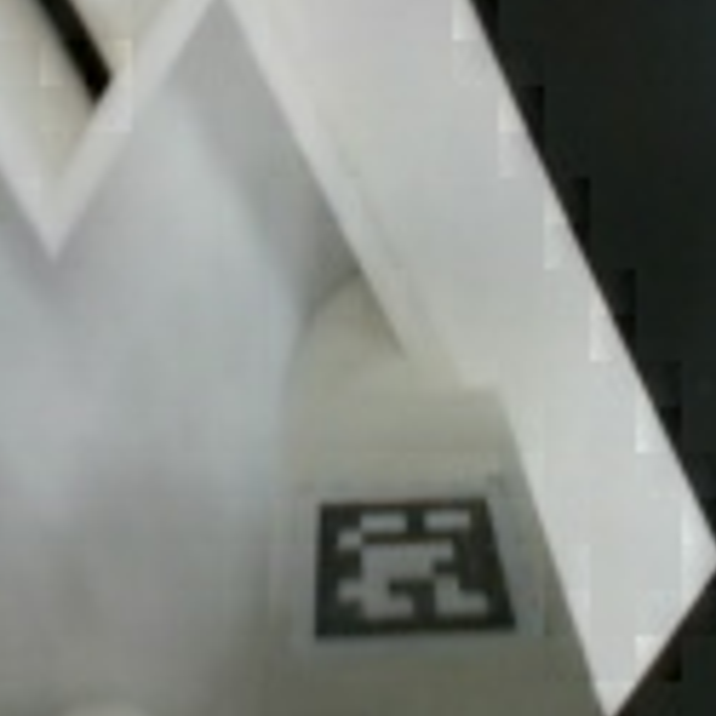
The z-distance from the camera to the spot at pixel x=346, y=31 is 12.6 centimeters.
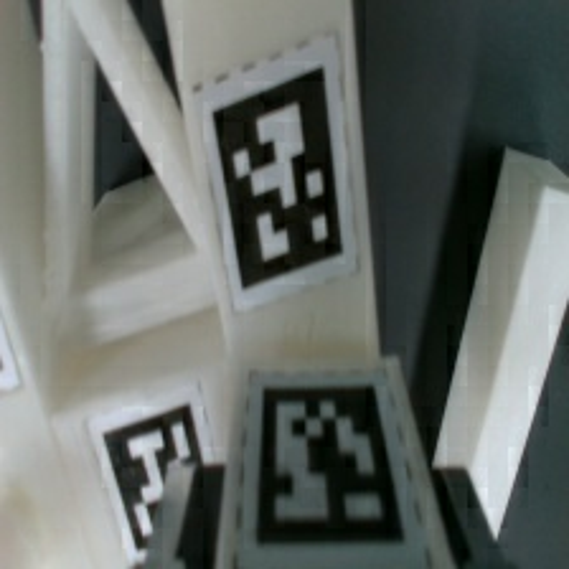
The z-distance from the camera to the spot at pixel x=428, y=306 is 19.2 centimeters.
